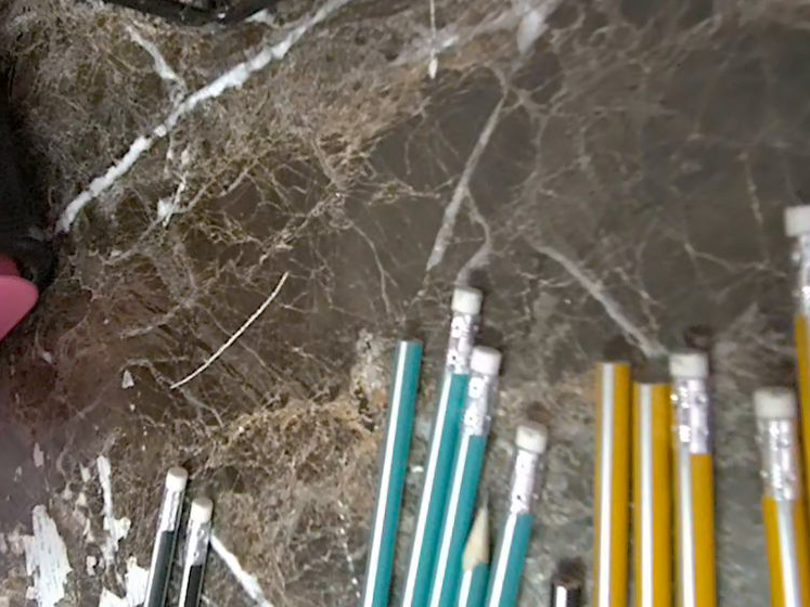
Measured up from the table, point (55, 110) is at zero millimetres.
